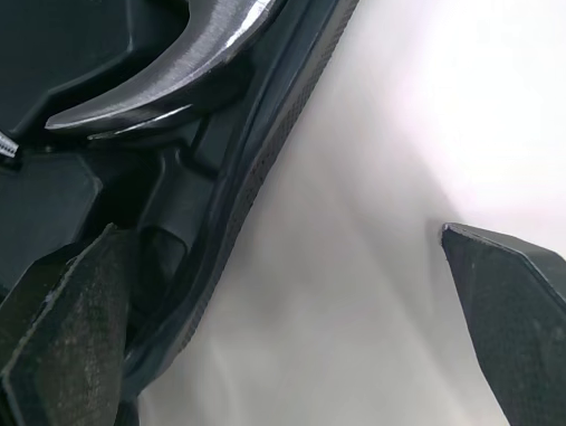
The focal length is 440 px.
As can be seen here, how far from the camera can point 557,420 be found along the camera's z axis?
66mm

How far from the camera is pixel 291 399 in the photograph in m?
0.11

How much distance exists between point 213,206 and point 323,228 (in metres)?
0.03

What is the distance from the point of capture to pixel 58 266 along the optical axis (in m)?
0.07

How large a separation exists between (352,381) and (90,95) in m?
0.09

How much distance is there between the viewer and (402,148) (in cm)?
10.6

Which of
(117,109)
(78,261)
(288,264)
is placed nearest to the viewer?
(78,261)

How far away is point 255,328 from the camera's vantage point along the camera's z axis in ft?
0.37

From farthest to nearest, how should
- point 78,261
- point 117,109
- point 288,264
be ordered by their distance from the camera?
point 288,264, point 117,109, point 78,261

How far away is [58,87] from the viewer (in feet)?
0.32

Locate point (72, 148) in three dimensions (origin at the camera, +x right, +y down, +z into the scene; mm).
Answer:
(-50, -15, 100)

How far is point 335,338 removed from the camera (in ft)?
0.36

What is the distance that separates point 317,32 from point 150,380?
0.08 metres

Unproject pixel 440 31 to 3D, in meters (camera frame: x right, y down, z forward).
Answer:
(0.038, -0.044, 0.105)

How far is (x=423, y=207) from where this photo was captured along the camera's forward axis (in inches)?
4.16

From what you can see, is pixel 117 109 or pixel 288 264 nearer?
pixel 117 109

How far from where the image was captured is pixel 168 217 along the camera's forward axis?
0.11 m

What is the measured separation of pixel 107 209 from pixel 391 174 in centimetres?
6.9

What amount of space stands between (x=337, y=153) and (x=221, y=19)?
43 millimetres

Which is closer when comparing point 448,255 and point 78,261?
point 78,261

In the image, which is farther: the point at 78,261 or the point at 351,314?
the point at 351,314

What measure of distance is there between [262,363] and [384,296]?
3.5cm

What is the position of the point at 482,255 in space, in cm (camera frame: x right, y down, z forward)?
(3.7, 0.8, 8.4)
